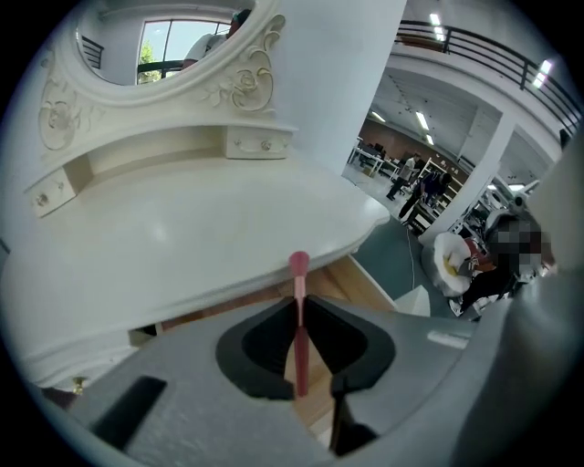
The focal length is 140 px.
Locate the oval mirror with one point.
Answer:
(154, 41)

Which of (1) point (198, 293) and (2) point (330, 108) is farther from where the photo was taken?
(2) point (330, 108)

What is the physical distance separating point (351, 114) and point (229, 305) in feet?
2.89

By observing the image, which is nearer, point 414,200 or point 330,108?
point 330,108

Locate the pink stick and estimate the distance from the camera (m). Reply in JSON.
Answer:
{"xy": [298, 273], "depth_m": 0.130}

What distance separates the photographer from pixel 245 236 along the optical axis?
6.04 inches

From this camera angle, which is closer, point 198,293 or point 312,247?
point 198,293

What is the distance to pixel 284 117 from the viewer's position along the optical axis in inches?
16.13

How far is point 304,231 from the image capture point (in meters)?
0.18

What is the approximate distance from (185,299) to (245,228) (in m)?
0.10

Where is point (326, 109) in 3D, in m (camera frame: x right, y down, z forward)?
(0.126, -0.524, 0.459)

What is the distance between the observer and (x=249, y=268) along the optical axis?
129mm

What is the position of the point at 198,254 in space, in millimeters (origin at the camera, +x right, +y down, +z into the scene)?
(-98, 22, 120)

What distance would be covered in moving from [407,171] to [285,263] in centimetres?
470.4

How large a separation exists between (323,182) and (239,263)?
0.27 meters

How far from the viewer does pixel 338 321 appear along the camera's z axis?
69mm

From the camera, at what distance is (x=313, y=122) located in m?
0.48

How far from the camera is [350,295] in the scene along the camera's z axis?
25.4 centimetres

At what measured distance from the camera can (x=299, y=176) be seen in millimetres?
309
